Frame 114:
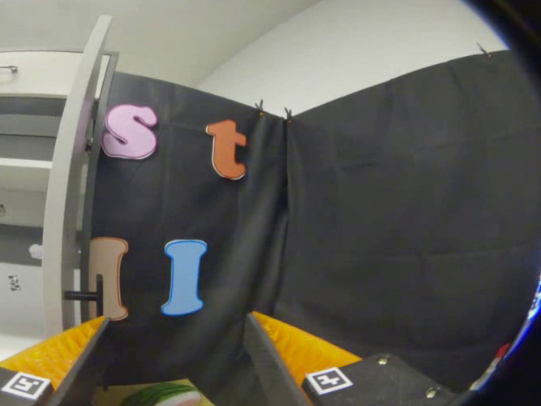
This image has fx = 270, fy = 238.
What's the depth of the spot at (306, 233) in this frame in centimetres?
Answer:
101.0 centimeters
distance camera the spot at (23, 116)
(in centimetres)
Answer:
33.1 centimeters
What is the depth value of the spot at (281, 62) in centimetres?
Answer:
140.7 centimeters
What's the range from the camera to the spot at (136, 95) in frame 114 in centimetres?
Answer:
75.3 centimeters
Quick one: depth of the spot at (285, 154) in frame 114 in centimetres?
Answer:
115.7 centimeters
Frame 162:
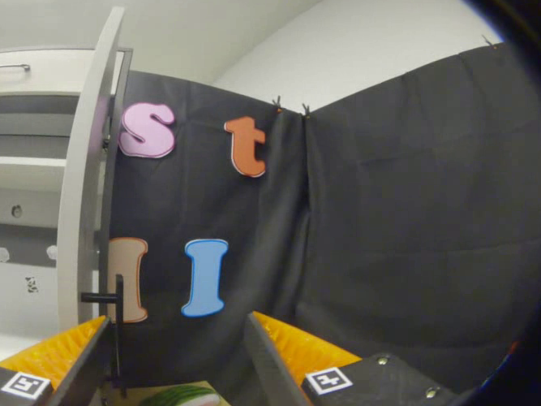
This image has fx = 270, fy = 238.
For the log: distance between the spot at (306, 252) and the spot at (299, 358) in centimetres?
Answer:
94.6 centimeters
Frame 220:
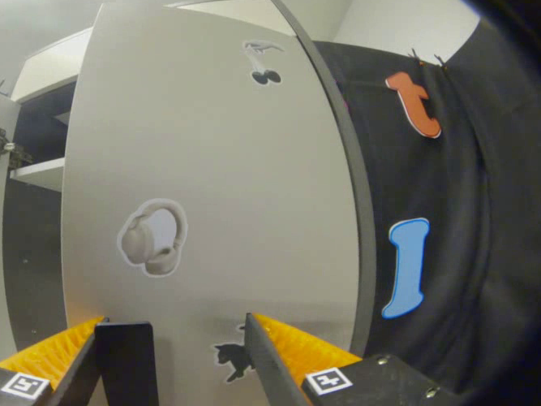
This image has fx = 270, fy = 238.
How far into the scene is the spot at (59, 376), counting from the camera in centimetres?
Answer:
5.4 centimeters
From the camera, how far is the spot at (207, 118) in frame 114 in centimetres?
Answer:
93.8 centimeters
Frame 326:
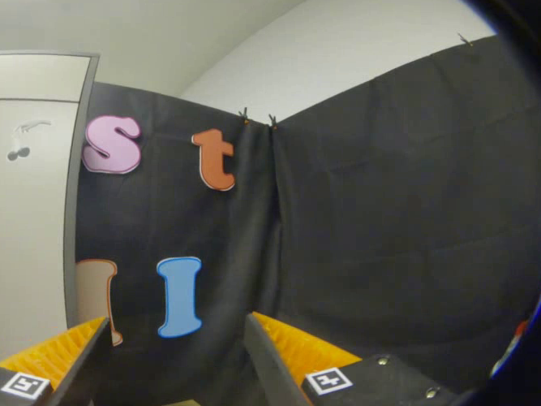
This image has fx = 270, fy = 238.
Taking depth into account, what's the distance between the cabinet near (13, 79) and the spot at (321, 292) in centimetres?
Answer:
107.6 centimeters
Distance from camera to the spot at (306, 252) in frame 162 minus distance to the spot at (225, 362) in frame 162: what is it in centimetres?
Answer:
22.7 centimeters
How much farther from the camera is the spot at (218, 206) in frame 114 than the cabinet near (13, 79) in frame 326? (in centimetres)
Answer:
66.5 centimeters
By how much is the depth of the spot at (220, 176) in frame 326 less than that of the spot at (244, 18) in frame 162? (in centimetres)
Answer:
44.8 centimeters
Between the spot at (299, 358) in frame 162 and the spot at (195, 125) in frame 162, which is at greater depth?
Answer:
the spot at (195, 125) in frame 162
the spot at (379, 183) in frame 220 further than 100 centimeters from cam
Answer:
no
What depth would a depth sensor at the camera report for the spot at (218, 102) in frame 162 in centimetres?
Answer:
94.1 centimeters
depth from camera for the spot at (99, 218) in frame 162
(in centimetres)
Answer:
31.7 centimeters
